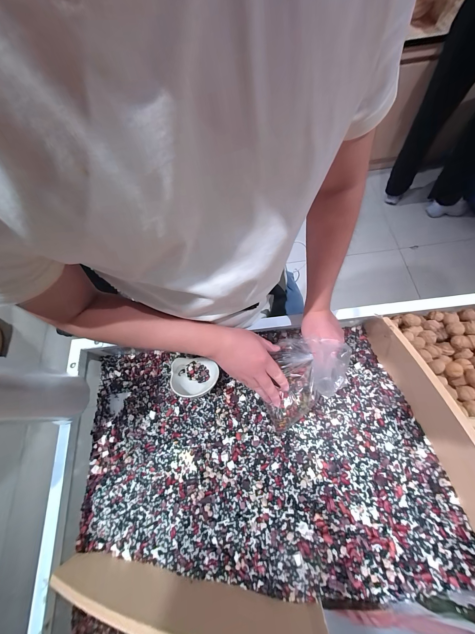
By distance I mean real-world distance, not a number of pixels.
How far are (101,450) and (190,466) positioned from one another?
0.24m

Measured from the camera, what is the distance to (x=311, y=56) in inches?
6.62

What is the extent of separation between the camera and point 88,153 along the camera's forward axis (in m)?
0.16

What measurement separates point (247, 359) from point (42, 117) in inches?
14.15

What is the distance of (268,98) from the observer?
180 millimetres

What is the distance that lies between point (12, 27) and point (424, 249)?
1.99m

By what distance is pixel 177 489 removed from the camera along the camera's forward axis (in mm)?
446

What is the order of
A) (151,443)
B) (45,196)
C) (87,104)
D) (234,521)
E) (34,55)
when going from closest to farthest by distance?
(34,55) → (87,104) → (45,196) → (234,521) → (151,443)

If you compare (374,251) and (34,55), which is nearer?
(34,55)

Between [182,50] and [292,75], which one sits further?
[292,75]

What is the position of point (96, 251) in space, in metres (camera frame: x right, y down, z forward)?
(-0.134, -0.062, 0.218)

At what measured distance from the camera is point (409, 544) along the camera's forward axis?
0.34 metres

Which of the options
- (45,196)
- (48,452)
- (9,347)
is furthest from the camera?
(9,347)

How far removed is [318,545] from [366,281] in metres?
1.65

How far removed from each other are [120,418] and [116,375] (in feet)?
0.37

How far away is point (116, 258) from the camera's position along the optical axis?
236mm

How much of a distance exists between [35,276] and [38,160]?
0.472 ft

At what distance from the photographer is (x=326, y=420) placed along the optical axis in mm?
454

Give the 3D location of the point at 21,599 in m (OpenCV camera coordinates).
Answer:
(-0.963, 1.261, 1.025)

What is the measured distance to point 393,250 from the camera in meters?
1.54

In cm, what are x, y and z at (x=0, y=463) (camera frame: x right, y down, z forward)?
(-117.3, 72.5, 113.5)

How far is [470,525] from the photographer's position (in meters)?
0.36
